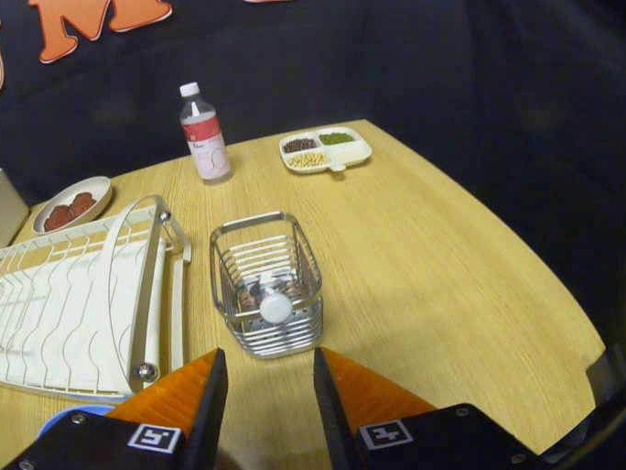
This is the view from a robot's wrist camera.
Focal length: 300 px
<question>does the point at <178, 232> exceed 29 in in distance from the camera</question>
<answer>No</answer>
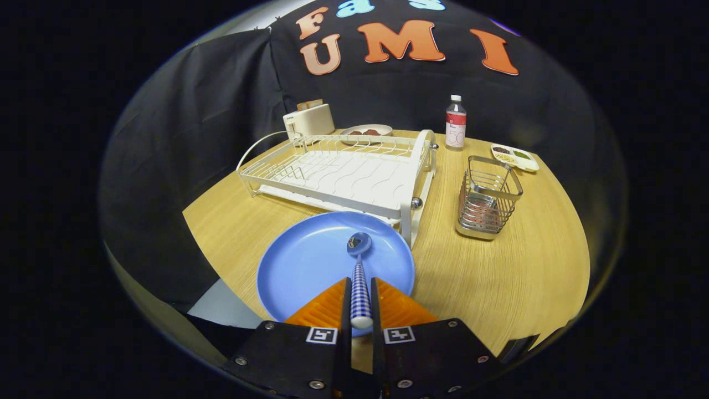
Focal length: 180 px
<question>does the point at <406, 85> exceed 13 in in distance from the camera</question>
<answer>Yes</answer>
